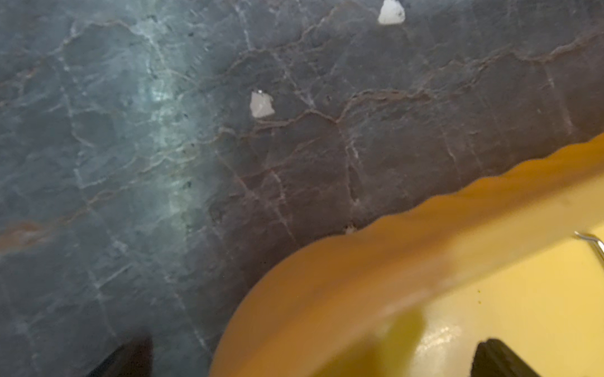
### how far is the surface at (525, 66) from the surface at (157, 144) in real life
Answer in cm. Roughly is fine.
about 12 centimeters

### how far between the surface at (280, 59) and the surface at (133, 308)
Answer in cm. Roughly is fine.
about 7 centimeters

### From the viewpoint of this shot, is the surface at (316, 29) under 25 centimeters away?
yes

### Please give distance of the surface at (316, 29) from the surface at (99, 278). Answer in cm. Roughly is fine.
about 9 centimeters

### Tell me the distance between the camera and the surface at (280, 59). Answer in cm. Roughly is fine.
about 11 centimeters

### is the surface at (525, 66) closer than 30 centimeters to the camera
yes

